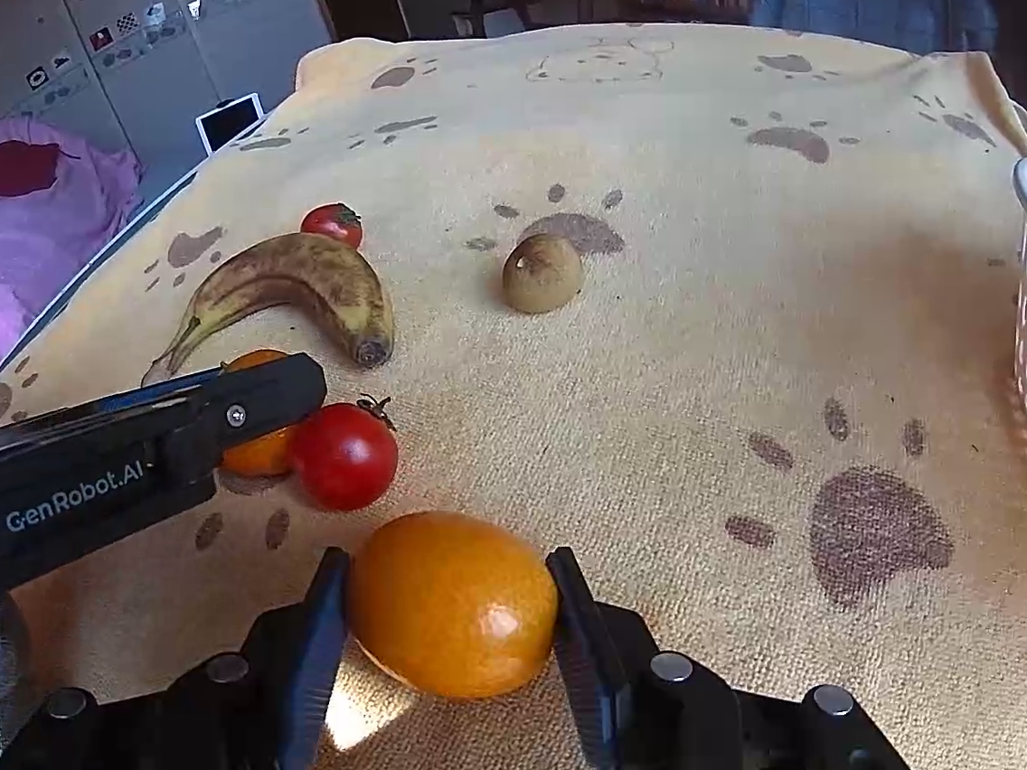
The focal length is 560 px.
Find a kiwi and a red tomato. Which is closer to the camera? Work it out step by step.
Kiwi: pixel (542, 274), depth ≈ 17.6 cm
Red tomato: pixel (347, 454), depth ≈ 14.7 cm
Depths: 14.7 < 17.6
Answer: red tomato
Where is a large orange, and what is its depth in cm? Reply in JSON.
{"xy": [447, 596], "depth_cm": 9.8}
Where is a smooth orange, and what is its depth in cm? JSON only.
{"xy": [261, 457], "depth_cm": 16.1}
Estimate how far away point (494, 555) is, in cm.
10.3
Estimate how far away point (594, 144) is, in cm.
25.2
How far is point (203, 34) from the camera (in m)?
2.684
